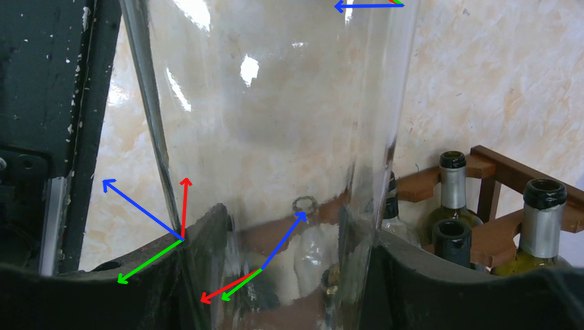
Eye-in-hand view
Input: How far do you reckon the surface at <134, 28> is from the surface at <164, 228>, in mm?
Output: 203 millimetres
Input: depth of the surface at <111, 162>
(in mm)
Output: 284 millimetres
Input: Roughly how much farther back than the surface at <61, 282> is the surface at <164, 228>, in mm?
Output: 290 millimetres
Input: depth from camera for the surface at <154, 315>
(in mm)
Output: 66 millimetres
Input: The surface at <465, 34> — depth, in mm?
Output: 328 millimetres
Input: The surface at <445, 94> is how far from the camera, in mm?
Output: 355 millimetres
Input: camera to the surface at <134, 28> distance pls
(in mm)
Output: 243 millimetres
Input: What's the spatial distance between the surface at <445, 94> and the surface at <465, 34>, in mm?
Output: 67 millimetres
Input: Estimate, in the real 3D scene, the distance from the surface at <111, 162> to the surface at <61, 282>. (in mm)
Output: 284 millimetres
